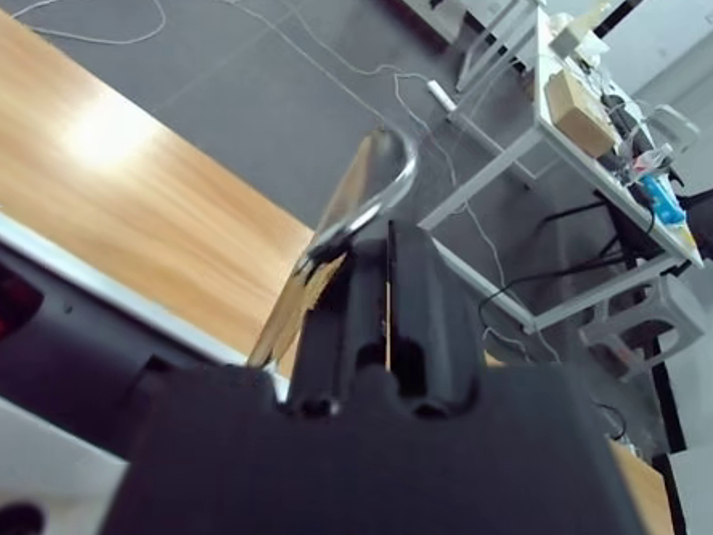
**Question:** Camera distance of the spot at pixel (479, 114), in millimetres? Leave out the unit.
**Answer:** 3157

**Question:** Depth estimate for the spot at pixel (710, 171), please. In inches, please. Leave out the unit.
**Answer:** 125.1

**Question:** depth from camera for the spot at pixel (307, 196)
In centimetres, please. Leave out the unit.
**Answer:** 179.2

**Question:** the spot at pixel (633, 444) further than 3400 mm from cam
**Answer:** nope

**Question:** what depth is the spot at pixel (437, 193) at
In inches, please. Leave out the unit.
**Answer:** 92.6

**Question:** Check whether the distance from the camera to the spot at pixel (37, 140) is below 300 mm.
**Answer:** nope

